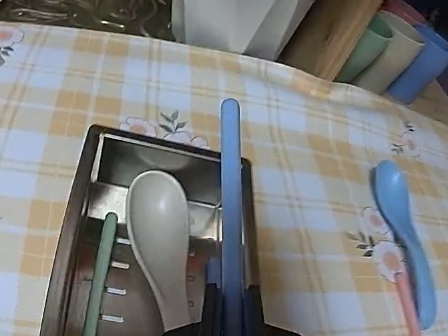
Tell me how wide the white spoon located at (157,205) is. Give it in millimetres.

29

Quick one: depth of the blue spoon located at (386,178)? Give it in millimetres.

330

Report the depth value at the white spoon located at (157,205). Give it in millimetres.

228

